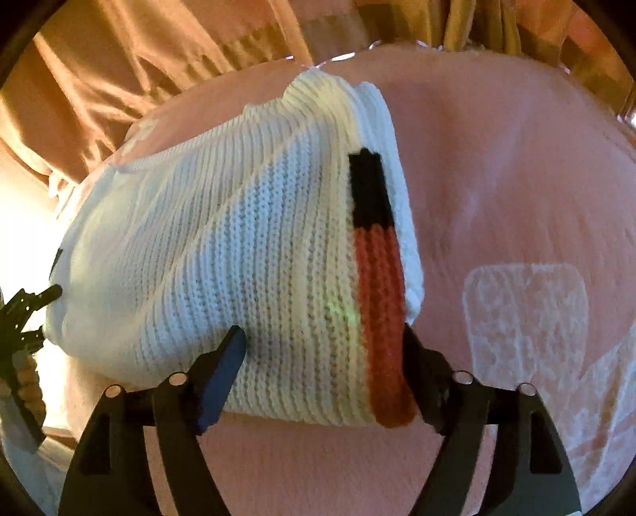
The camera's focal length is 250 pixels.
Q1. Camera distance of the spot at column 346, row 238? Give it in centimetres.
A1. 10.9

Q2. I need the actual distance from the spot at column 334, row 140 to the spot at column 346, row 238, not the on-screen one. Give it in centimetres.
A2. 7.3

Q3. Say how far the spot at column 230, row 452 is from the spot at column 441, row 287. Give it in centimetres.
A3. 17.0

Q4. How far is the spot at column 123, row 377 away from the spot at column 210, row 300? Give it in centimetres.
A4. 11.8

